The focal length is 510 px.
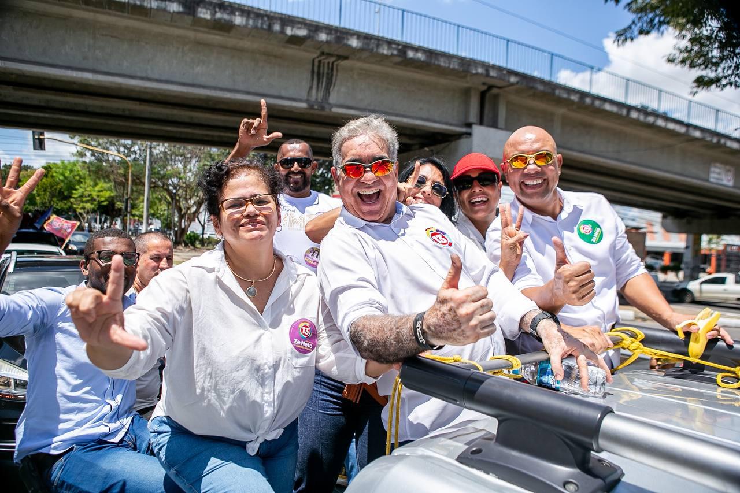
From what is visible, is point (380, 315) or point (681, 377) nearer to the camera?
point (380, 315)

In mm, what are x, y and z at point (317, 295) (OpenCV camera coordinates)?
(-221, 205, 2145)

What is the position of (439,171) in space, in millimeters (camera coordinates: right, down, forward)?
(453, -489, 3326)

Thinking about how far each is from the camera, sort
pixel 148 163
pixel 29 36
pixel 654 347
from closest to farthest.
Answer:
pixel 654 347 < pixel 29 36 < pixel 148 163

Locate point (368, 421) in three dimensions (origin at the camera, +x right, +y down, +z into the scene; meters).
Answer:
(-0.01, 0.84, 2.45)

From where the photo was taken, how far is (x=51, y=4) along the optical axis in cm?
794

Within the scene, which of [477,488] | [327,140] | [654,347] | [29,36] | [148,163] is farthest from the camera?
[148,163]

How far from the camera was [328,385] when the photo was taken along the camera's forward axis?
2.49 m

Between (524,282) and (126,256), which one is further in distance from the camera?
(126,256)

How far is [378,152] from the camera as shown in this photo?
215cm

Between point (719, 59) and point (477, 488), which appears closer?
point (477, 488)

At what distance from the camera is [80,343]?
2475 millimetres

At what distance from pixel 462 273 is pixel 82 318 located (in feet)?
4.52

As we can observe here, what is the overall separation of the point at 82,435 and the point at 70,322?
1.78 ft

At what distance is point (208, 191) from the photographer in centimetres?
218

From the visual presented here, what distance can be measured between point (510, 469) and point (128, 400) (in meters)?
2.11

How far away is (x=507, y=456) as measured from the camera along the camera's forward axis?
3.88 feet

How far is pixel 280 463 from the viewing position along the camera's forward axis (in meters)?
2.04

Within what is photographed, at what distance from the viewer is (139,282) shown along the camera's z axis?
3545mm

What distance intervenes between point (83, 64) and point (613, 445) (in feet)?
32.6

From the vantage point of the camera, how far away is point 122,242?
301 cm

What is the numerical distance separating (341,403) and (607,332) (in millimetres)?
1343

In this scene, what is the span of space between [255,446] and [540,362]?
1.14m
